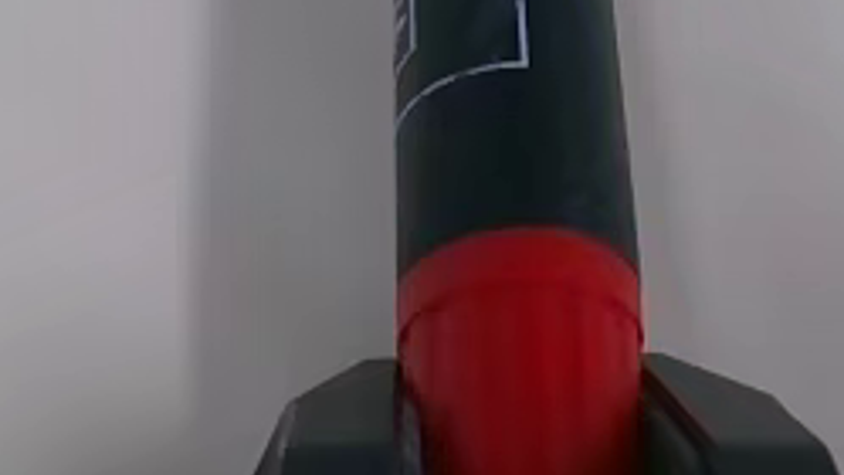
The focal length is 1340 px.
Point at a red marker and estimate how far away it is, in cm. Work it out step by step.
Pixel: (510, 134)
Endpoints: (397, 144), (625, 140)
Size in pixels = sqrt((625 - 397)^2 + (144 - 140)^2) = 228 px
True size: about 1.7 cm
Distance from the camera = focal length * true size / size in pixels = 1340 * 1.7 / 228 = 10.0 cm
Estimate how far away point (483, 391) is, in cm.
8.6
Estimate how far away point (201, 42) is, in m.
0.130
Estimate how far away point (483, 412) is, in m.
0.086
